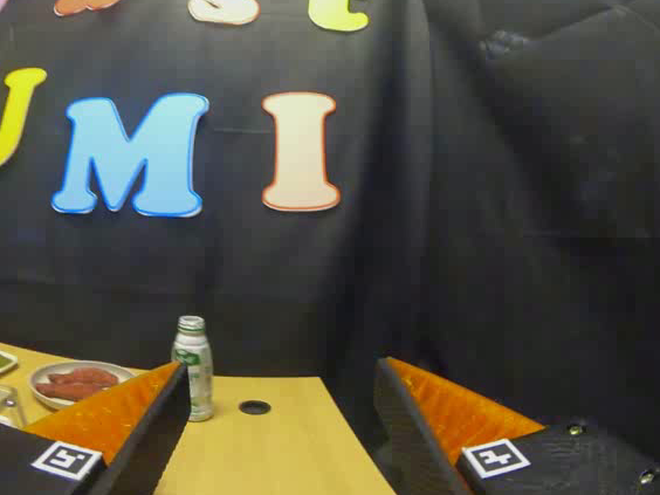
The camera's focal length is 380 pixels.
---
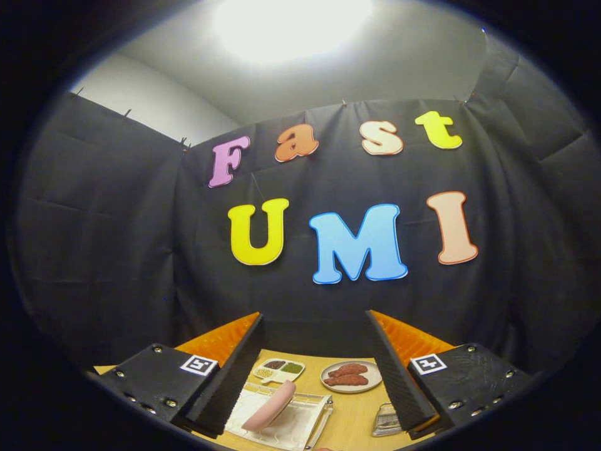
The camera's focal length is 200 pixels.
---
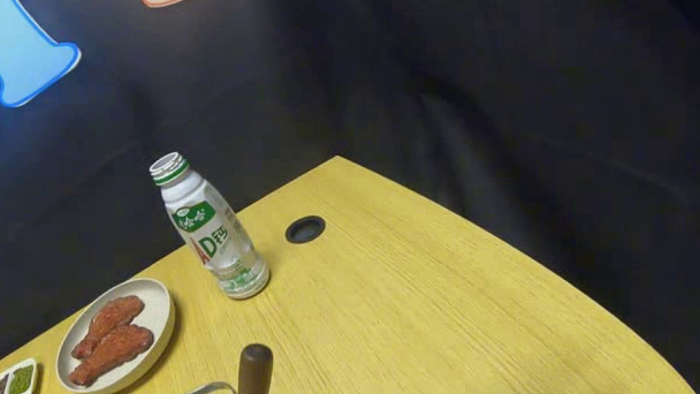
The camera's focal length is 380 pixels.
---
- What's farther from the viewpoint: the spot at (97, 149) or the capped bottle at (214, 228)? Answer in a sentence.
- The more distant is the spot at (97, 149).
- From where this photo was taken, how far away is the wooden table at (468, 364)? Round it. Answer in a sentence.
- It's about 26 centimeters away.
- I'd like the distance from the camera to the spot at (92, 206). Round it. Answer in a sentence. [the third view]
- The spot at (92, 206) sits about 49 centimeters away.
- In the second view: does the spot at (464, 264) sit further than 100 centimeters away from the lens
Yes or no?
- no
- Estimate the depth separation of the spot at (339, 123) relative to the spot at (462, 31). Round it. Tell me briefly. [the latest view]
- Roughly 11 centimeters.
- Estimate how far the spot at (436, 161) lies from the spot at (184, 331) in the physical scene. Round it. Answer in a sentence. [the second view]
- It comes to 165 centimeters.
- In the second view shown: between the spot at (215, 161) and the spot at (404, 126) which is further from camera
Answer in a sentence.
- That would be the spot at (215, 161).
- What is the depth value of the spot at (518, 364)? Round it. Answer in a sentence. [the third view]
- It's roughly 25 centimeters from the lens.
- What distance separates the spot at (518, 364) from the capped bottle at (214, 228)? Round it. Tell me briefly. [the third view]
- Around 31 centimeters.
